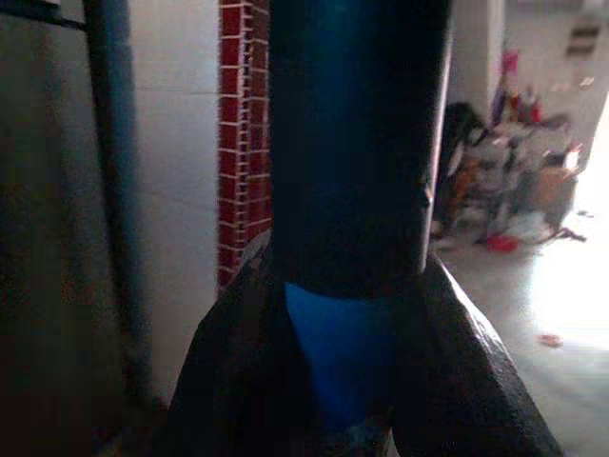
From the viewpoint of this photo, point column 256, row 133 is 755 mm away.
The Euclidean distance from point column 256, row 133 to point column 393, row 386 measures 726 mm.
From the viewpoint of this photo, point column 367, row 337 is 63 mm away.
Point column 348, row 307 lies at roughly 61 mm from the camera.
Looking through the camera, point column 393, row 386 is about 66 mm away.
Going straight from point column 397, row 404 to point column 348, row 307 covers 20 mm.
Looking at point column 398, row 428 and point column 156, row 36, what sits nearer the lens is point column 398, row 428.
